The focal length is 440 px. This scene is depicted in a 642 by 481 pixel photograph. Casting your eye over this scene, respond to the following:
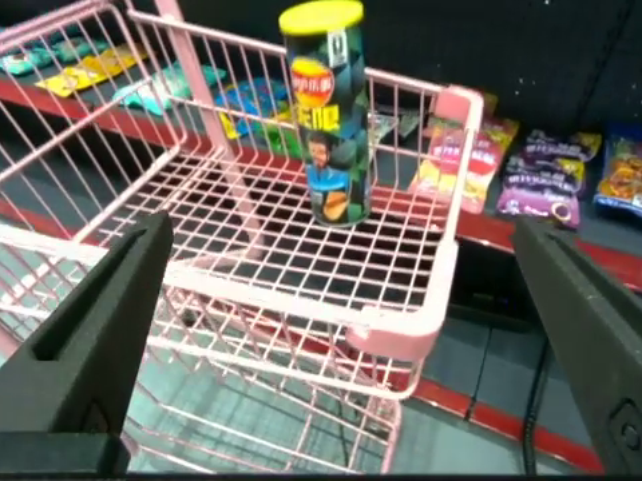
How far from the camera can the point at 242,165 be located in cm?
68.7

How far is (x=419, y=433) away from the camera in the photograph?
0.899 m

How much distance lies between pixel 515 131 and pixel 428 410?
574mm

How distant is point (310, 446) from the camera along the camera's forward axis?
0.886 m

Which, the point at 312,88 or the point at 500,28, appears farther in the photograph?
the point at 500,28

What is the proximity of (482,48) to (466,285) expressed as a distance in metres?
0.496

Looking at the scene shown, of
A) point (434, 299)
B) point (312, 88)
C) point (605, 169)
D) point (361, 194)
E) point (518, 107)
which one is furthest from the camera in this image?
point (518, 107)

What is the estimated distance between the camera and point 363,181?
449mm

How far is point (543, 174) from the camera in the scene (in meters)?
0.678

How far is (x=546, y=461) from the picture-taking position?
0.831 m

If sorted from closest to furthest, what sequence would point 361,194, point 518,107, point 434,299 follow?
point 434,299, point 361,194, point 518,107

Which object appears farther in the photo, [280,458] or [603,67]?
[280,458]

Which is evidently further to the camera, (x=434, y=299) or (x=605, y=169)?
(x=605, y=169)

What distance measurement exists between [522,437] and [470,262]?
0.368 metres

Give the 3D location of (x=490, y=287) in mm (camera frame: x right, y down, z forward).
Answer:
(380, 108, 987)

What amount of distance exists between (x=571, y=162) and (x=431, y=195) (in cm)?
24.2

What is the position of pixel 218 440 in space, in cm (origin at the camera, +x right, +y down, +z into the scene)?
(-21.4, 41.8, 89.4)

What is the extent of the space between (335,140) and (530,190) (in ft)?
1.249

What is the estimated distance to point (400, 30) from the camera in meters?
0.803

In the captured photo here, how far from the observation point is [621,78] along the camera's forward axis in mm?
711

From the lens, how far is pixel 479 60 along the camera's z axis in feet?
2.560

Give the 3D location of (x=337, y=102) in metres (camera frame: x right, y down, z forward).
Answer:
(0.014, -0.119, 0.379)

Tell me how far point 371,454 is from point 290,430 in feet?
0.562
